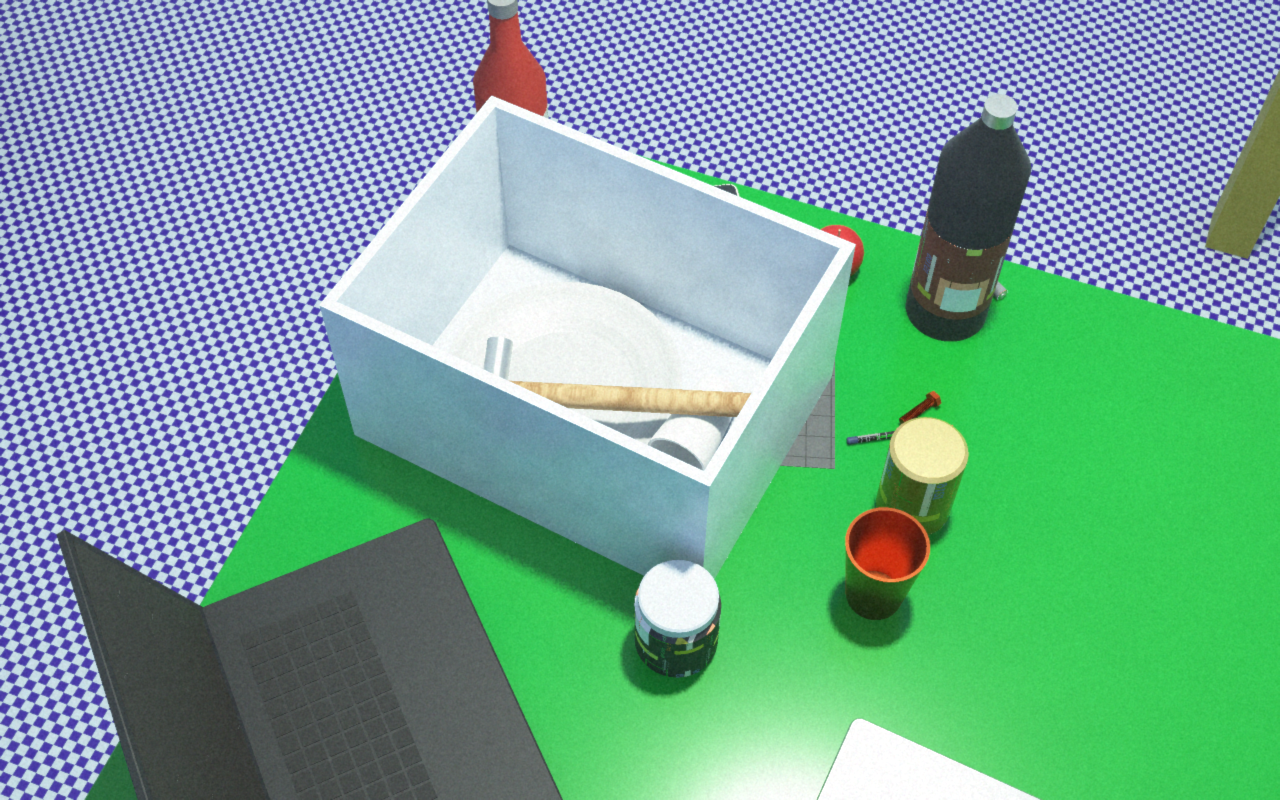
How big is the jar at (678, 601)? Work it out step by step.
Physical size ≈ 11.1 cm
Opposite edges: (678, 560), (678, 676)
Size in the image = 676 − 560 = 116 px
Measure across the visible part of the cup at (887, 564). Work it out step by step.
Physical size ≈ 10.5 cm
Opposite edges: (887, 508), (887, 617)
Size in the image = 617 − 508 = 109 px
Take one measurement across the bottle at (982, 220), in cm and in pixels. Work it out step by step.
Physical size ≈ 8.6 cm
Opposite edges: (928, 204), (1012, 230)
Size in the image = √((1012 − 928)² + (230 − 204)²) = 88 px
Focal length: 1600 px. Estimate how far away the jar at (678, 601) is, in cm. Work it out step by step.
Distance = focal length × physical size ÷ size in the image = 1600 × 11.1 ÷ 116 = 153.1 cm
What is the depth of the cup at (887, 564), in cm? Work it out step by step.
Distance = focal length × physical size ÷ size in the image = 1600 × 10.5 ÷ 109 = 154.1 cm
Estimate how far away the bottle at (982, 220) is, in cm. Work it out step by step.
Distance = focal length × physical size ÷ size in the image = 1600 × 8.6 ÷ 88 = 156.4 cm
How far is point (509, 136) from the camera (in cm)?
162.0
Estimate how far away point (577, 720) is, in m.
1.467
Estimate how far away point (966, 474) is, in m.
1.615
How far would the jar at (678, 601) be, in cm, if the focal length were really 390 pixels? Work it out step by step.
Distance = focal length × physical size ÷ size in the image = 390 × 11.1 ÷ 116 = 37.3 cm
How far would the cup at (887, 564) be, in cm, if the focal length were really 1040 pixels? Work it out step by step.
Distance = focal length × physical size ÷ size in the image = 1040 × 10.5 ÷ 109 = 100.2 cm
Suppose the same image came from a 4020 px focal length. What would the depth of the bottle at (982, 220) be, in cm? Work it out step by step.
Distance = focal length × physical size ÷ size in the image = 4020 × 8.6 ÷ 88 = 392.9 cm
